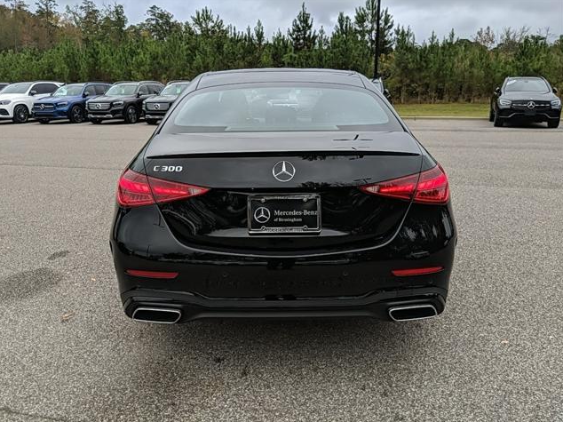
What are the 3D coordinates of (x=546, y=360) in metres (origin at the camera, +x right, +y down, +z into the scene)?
(1.47, 0.83, 2.92)

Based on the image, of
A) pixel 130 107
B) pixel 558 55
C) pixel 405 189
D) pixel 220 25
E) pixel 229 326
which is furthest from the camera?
pixel 220 25

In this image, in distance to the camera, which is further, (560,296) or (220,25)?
(220,25)

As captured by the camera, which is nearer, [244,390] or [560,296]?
[244,390]

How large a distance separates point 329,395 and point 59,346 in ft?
5.45

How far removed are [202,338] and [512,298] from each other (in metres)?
2.19

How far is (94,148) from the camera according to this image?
12608 mm

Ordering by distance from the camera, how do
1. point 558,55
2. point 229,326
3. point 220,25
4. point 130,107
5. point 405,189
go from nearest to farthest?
point 405,189
point 229,326
point 130,107
point 558,55
point 220,25

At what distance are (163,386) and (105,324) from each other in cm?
89

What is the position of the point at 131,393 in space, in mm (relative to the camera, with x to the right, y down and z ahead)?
(-764, 929, 2681)

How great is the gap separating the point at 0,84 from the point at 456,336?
31.6 metres

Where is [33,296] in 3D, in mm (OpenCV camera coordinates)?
(-1846, 634, 3904)

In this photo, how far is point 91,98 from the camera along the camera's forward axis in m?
22.2

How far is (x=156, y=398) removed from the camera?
8.64 ft

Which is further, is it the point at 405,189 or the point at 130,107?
the point at 130,107

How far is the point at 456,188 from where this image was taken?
741cm

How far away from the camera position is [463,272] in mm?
4253

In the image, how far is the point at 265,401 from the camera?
8.56ft

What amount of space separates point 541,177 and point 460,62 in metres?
23.7

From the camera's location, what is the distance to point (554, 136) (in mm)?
14120

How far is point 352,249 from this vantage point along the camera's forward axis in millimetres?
2577

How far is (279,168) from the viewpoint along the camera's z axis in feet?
8.29

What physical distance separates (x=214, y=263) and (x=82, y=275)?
2.18 metres
